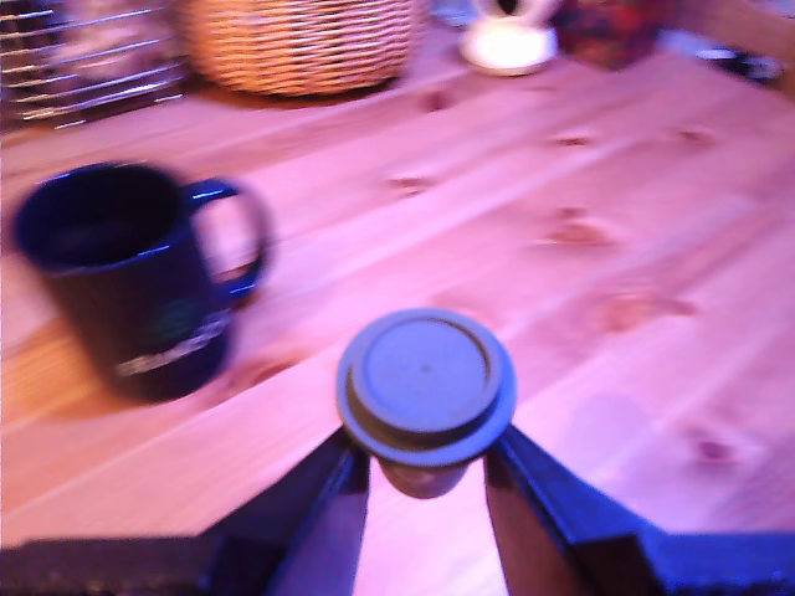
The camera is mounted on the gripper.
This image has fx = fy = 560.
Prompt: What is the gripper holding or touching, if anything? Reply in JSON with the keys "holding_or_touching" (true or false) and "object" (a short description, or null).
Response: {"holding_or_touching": true, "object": "small capsule-like object with a round grey rimmed top and a brownish lower part"}

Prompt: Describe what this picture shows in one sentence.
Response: A gripper holds a small object with a round grey top over a light wooden table, with a dark mug to the left and a wicker basket, a wire rack and other items in the background.

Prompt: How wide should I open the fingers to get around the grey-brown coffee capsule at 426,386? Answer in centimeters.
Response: 3.4

